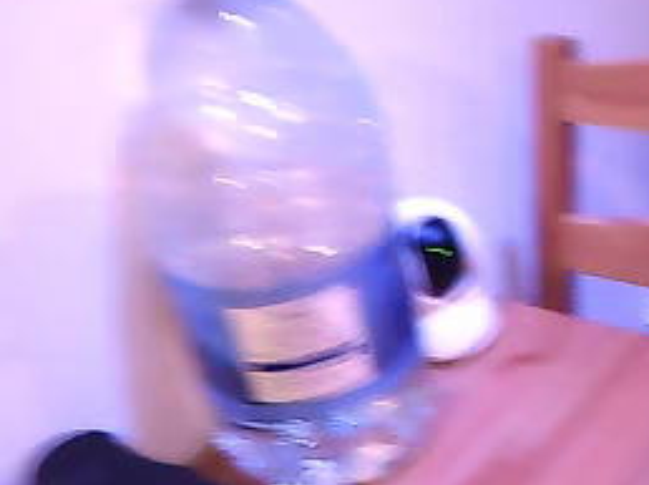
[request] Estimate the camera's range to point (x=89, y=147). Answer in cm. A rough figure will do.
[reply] around 68 cm
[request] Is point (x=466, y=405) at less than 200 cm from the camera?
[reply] yes
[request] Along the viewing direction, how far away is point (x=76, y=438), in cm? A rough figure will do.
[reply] around 66 cm
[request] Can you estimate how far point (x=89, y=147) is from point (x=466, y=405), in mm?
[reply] around 308 mm
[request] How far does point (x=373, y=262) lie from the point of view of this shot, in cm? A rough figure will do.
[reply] around 67 cm
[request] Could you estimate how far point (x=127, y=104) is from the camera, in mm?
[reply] around 694 mm
